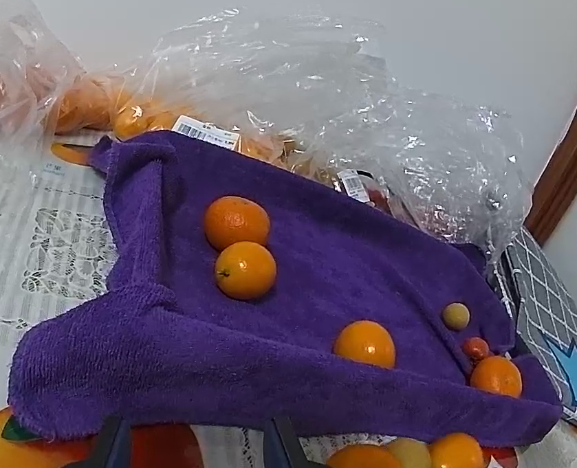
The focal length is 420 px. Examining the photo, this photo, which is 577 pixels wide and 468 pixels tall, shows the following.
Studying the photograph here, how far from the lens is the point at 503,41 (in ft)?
1.77

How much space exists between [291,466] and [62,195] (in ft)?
0.73

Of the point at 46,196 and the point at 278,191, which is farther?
the point at 278,191

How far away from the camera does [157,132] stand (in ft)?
0.96

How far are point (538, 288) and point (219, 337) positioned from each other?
503mm

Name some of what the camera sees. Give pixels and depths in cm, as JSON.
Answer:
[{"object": "purple towel", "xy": [274, 379], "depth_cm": 15.8}]

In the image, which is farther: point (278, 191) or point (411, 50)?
point (411, 50)

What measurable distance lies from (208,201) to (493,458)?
0.27 meters

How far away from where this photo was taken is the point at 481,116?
1.285 feet

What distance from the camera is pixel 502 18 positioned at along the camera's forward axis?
519 mm

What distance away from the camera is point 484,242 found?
0.47 meters

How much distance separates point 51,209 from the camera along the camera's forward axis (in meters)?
0.22

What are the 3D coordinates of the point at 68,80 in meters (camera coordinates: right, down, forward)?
(-0.168, -0.134, 0.296)

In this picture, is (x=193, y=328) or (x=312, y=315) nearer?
(x=193, y=328)

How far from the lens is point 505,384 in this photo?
0.25 m

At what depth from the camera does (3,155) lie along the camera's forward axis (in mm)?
231

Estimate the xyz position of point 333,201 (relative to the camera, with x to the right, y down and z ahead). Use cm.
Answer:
(3.9, -2.9, 36.6)

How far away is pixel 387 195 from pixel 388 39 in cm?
21.9
